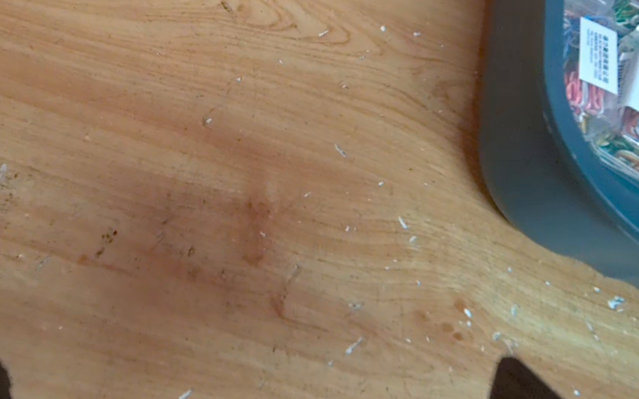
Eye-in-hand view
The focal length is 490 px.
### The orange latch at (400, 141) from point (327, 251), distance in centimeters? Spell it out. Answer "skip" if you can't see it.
skip

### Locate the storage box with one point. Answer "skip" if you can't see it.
(525, 109)

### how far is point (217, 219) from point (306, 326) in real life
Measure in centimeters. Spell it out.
Five centimetres.

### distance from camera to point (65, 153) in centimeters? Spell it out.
Eighteen centimetres.

